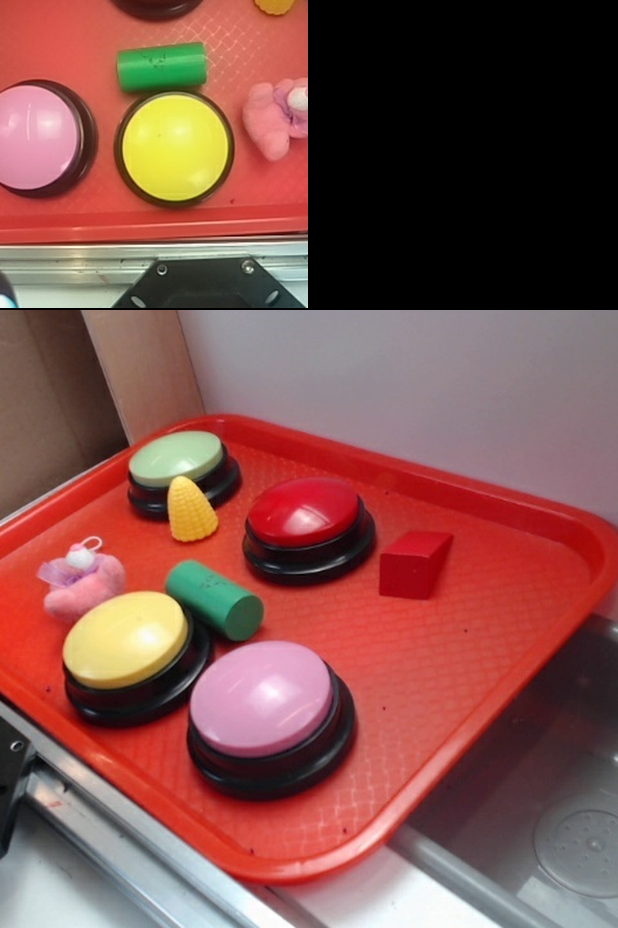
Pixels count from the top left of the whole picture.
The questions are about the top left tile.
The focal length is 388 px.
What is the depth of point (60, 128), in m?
0.270
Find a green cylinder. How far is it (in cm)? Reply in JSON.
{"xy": [160, 67], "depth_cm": 27.7}
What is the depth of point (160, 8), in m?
0.289
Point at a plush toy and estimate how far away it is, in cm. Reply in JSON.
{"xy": [288, 115], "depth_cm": 27.8}
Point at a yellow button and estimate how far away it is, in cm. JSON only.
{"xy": [175, 147], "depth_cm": 26.6}
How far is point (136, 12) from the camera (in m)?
0.295
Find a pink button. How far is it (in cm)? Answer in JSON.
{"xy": [33, 136], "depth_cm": 26.7}
